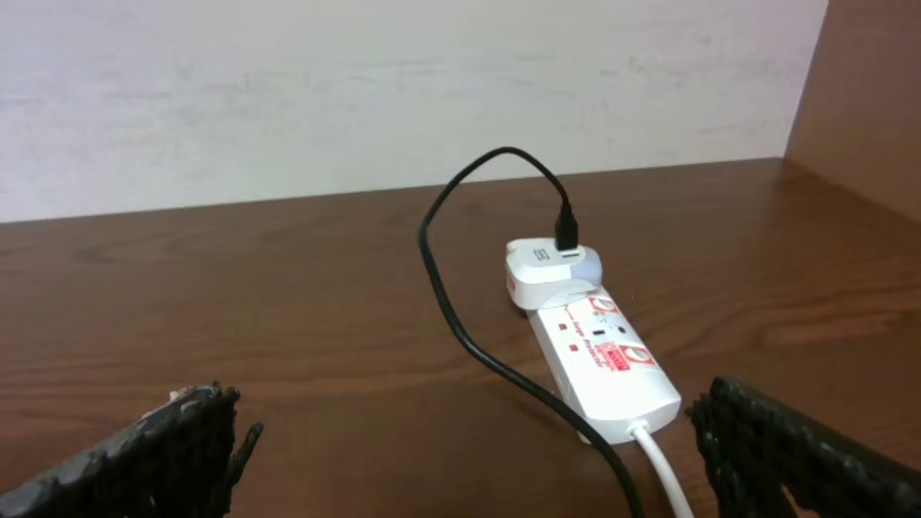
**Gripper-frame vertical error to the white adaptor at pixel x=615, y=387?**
Down 11.7 centimetres.

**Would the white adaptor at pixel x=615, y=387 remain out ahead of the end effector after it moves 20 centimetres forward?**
No.

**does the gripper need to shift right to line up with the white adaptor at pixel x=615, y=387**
Yes.

